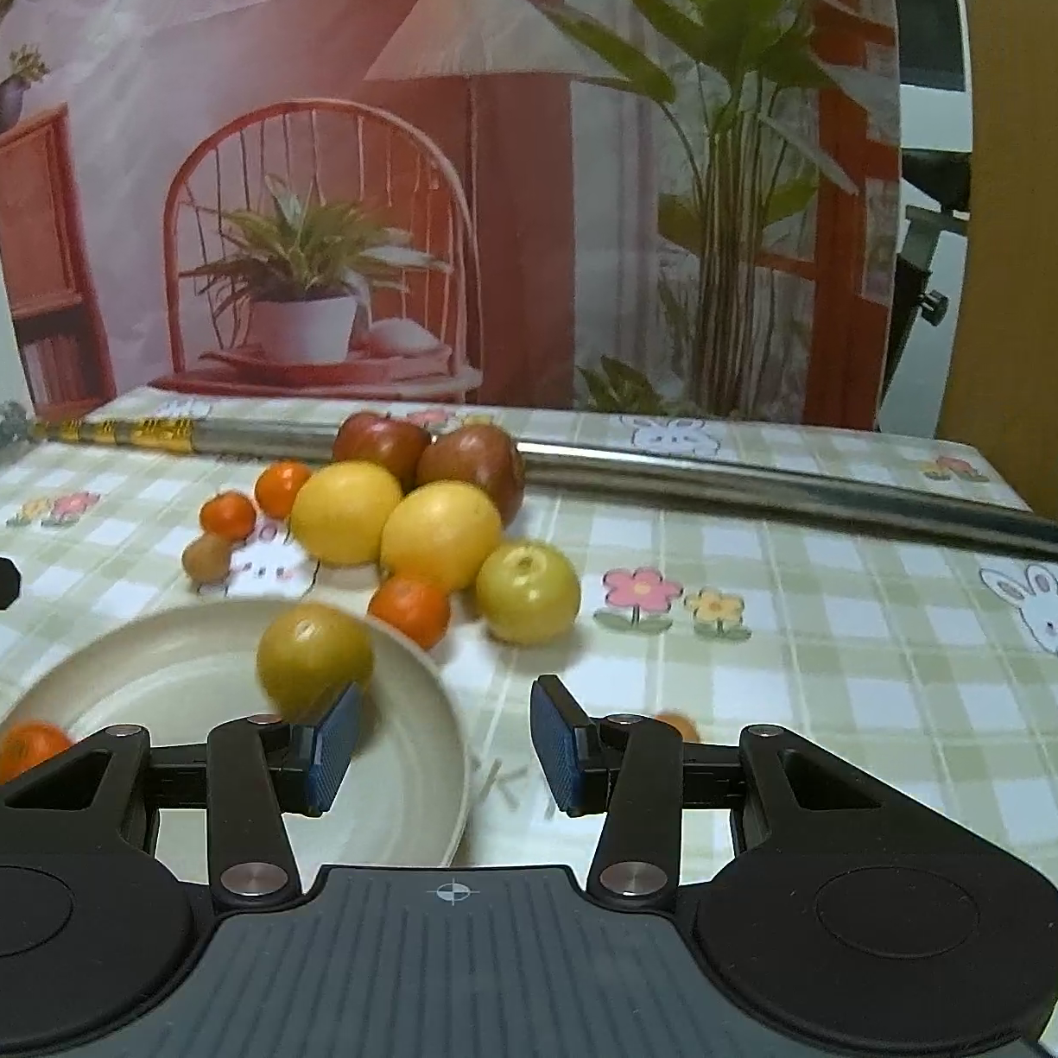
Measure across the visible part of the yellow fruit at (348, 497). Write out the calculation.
True span ≈ 5.8 cm
Endpoints: (322, 561), (364, 461)
Span in pixels = √((364 − 322)² + (561 − 461)²) = 108 px
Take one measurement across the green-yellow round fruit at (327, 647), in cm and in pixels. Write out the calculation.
True span ≈ 4.7 cm
Endpoints: (259, 680), (367, 628)
Span in pixels = √((367 − 259)² + (680 − 628)²) = 120 px
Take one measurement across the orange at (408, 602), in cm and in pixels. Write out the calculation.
True span ≈ 3.5 cm
Endpoints: (381, 585), (447, 627)
Span in pixels = √((447 − 381)² + (627 − 585)²) = 78 px
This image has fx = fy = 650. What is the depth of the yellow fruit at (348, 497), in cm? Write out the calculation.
Depth = focal length × true span / span in pixels = 650 × 5.8 / 108 = 34.9 cm
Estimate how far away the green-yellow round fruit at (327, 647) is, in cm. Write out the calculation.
Depth = focal length × true span / span in pixels = 650 × 4.7 / 120 = 25.5 cm
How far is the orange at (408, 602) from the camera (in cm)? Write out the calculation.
Depth = focal length × true span / span in pixels = 650 × 3.5 / 78 = 29.2 cm
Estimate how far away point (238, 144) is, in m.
0.644
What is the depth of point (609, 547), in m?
0.360
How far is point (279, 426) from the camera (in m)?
0.477
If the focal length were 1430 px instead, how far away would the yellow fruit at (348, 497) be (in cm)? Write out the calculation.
Depth = focal length × true span / span in pixels = 1430 × 5.8 / 108 = 76.8 cm
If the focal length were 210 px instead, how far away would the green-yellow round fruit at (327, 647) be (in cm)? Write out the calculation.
Depth = focal length × true span / span in pixels = 210 × 4.7 / 120 = 8.2 cm
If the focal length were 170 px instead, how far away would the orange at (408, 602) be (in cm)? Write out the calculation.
Depth = focal length × true span / span in pixels = 170 × 3.5 / 78 = 7.6 cm
